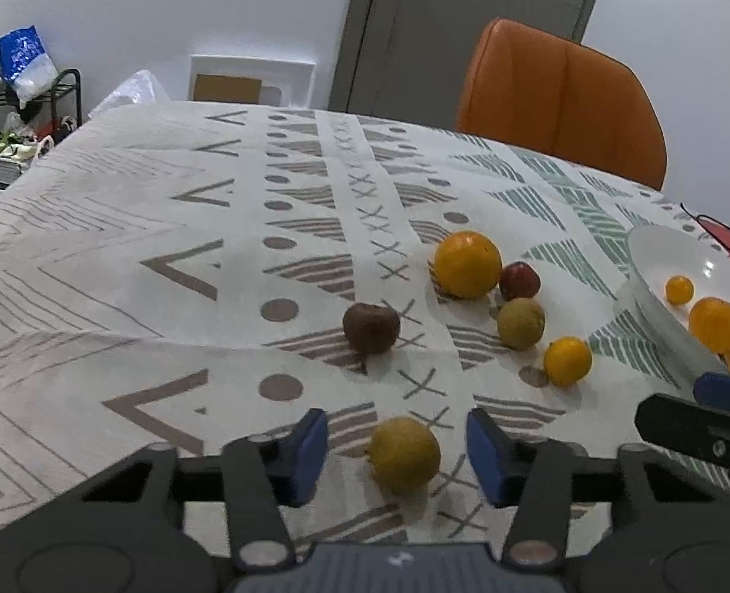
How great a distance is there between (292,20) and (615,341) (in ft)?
5.237

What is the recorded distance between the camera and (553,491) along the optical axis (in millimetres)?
74

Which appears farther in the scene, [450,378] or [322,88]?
[322,88]

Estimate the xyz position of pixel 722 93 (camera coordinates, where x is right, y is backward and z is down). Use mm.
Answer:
(927, -847, -552)

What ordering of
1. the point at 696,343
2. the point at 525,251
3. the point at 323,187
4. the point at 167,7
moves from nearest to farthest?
the point at 696,343
the point at 525,251
the point at 323,187
the point at 167,7

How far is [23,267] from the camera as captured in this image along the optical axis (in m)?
0.208

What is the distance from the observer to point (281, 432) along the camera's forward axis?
173mm

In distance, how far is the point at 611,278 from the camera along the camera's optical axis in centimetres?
31.9

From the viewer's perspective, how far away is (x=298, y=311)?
0.227 m

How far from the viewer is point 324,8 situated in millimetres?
1395

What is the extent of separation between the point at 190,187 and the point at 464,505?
0.874ft

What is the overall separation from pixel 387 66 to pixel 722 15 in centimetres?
117.0

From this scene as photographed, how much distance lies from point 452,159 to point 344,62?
1324 millimetres

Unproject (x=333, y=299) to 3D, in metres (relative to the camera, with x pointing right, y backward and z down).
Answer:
(-0.016, -0.239, 0.002)

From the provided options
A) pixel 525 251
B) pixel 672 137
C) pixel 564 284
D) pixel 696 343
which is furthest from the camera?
pixel 672 137

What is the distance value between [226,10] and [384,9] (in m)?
0.565

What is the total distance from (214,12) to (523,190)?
1489mm

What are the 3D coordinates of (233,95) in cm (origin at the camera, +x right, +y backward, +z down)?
(-48.8, -151.6, -72.9)

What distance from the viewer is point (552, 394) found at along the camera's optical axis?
21.5 cm

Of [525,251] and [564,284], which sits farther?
[525,251]

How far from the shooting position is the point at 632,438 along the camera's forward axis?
0.197 metres

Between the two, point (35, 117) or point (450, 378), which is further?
point (35, 117)

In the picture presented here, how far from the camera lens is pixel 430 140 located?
1.530 feet
